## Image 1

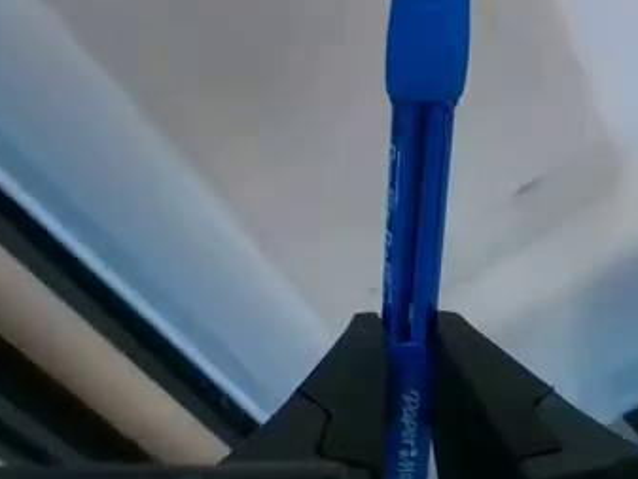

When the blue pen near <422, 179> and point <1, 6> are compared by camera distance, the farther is point <1, 6>.
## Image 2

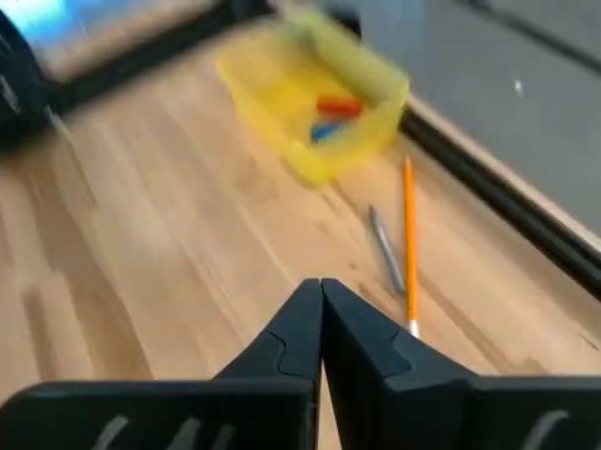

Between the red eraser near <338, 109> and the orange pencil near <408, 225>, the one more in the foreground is the orange pencil.
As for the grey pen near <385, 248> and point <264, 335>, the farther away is the grey pen near <385, 248>.
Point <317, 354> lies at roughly 6.6 centimetres from the camera.
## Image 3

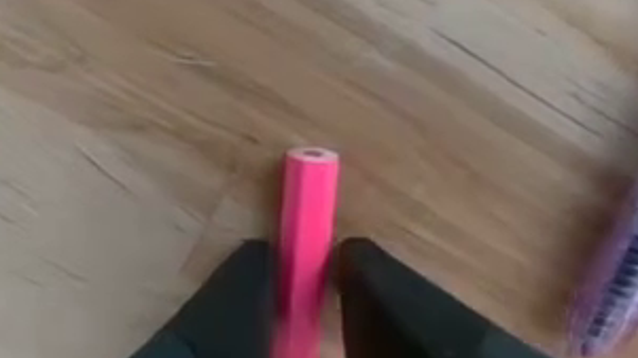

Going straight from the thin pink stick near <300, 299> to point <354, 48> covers 3.8 centimetres.
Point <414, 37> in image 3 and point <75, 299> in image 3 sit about 6.4 centimetres from each other.
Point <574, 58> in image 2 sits 167.8 centimetres from the camera.
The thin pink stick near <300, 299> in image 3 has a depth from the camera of 10.3 centimetres.
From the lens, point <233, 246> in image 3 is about 10.3 centimetres away.
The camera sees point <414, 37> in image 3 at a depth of 9.6 centimetres.
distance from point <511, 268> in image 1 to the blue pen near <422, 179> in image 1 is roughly 13.0 centimetres
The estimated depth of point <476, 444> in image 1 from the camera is 6.9 centimetres.
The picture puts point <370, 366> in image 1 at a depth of 8.2 centimetres.
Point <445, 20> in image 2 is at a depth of 192.1 centimetres.
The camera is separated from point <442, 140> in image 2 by 39.8 centimetres.
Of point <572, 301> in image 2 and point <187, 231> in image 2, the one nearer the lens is point <572, 301> in image 2.
